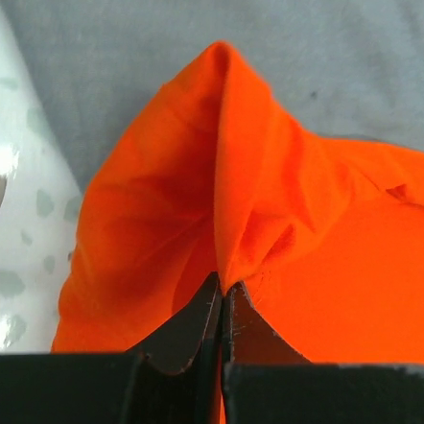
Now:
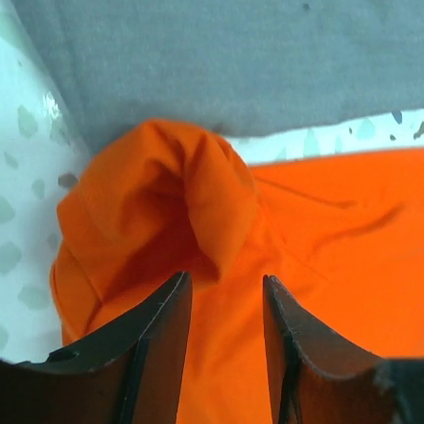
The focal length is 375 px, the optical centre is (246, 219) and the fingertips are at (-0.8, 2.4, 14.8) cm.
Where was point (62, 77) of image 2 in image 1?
[77, 165]
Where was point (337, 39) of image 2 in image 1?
[345, 123]
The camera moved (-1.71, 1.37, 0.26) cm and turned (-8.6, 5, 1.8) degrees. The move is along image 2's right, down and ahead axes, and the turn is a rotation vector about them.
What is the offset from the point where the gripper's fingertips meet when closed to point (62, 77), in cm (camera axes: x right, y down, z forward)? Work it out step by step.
Match in image 1: (77, 165)
Lens distortion: small
Without the rotation = (77, 165) rotated by (8.6, -5, -1.8) degrees = (27, 108)
Shift in x = 27 − 62 = -35 px
Pixels from centre = 27 − 246 = -219 px
Depth = (focal length × move right − pixels from centre × move ahead) / shift = (375 × (-1.71) − (-219) × 0.26) / (-35) = (-641.25 − (-56.94)) / (-35) = -584.31 / (-35) = 16.7 cm
Right of the camera = (x − centre x) × depth / focal length = (62 − 246) × 16.7 / 375 = -8.2 cm
Down from the camera = (y − centre y) × depth / focal length = (77 − 219) × 16.7 / 375 = -6.3 cm
From the fingertips = (right, down, depth) − fingertips = (-8.2, -6.3, 16.7) − (-0.8, 2.4, 14.8) = (-7.4, -8.7, 1.9) cm
Between the fingers? no
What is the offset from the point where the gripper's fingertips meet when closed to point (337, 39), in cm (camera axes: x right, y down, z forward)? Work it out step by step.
Match in image 1: (345, 123)
Lens distortion: small
Without the rotation = (345, 123) rotated by (8.6, -5, -1.8) degrees = (311, 60)
Shift in x = 311 − 337 = -26 px
Pixels from centre = 311 − 246 = 65 px
Depth = (focal length × move right − pixels from centre × move ahead) / shift = (375 × (-1.71) − 65 × 0.26) / (-26) = (-641.25 − 16.9) / (-26) = -658.15 / (-26) = 25.3 cm
Right of the camera ≈ 6.1 cm
Down from the camera ≈ -12.3 cm
From the fingertips = (right, down, depth) − fingertips = (6.1, -12.3, 25.3) − (-0.8, 2.4, 14.8) = (6.9, -14.7, 10.5) cm
Between the fingers? no
